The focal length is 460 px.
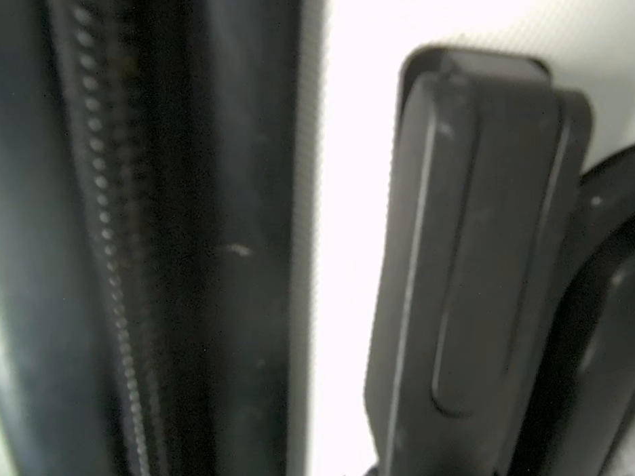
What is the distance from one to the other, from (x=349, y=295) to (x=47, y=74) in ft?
0.153

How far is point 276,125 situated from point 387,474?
0.170ft

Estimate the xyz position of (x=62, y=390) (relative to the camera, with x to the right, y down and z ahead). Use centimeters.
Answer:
(-3.4, 2.0, 7.3)

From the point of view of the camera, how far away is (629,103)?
2.61 inches

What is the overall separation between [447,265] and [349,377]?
33 mm

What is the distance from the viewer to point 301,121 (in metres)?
0.064

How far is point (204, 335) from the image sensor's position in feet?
0.254

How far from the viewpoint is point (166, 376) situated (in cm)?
7.7

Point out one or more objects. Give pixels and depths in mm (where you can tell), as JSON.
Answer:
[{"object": "black zipper band", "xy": [117, 266]}, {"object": "black handle", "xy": [485, 236], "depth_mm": 57}]

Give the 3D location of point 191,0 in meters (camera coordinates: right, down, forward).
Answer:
(-0.014, -0.026, 0.058)

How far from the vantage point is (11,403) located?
0.073m

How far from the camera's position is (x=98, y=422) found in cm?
7.6

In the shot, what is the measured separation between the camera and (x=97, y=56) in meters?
0.058

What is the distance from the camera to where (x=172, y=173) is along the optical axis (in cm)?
6.6

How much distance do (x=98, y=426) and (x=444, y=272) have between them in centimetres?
5.6
